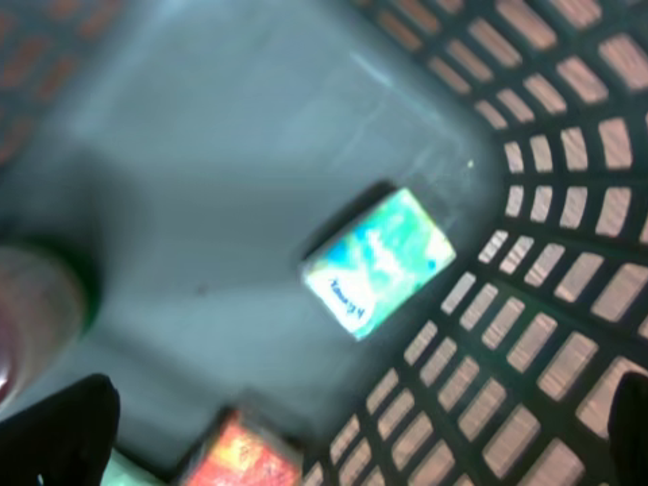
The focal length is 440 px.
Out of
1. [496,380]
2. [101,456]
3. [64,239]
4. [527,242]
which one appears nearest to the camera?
[101,456]

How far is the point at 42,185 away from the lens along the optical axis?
0.244m

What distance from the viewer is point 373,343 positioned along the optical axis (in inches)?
10.76

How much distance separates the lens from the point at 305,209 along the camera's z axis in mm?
261

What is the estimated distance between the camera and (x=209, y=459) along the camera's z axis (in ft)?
0.832

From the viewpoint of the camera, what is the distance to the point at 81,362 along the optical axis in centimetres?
26.1

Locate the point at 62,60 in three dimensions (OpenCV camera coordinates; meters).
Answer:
(-0.122, -0.086, 0.212)

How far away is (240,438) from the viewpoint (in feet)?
0.837

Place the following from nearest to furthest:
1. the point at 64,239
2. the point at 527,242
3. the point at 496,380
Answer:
the point at 496,380 < the point at 527,242 < the point at 64,239

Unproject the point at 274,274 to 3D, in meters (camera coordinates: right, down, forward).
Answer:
(-0.029, 0.019, 0.264)

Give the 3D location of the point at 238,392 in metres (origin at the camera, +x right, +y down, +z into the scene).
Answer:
(-0.052, 0.092, 0.272)

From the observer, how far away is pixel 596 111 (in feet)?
0.562

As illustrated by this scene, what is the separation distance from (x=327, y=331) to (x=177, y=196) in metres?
0.118

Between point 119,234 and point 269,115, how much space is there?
4.23 inches

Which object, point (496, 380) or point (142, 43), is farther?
point (142, 43)

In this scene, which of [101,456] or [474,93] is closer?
[101,456]

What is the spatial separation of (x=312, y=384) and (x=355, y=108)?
0.556 feet

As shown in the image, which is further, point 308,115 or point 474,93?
point 308,115

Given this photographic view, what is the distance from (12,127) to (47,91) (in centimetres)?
2.4

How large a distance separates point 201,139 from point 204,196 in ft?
0.104

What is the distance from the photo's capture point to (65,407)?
0.259 feet

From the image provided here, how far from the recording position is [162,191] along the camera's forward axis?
0.252 metres

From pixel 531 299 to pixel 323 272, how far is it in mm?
105
